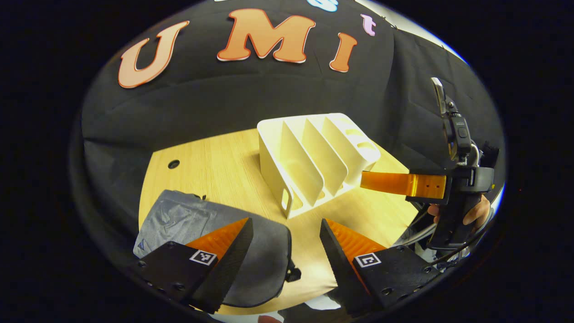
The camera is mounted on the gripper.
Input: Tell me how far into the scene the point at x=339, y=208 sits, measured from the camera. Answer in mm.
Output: approx. 407mm
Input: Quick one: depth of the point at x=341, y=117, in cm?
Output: approx. 51.0cm
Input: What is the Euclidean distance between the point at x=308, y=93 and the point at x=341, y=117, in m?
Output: approx. 0.271m
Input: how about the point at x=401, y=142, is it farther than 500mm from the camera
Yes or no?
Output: yes
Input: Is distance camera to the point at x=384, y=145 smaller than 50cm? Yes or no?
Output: no
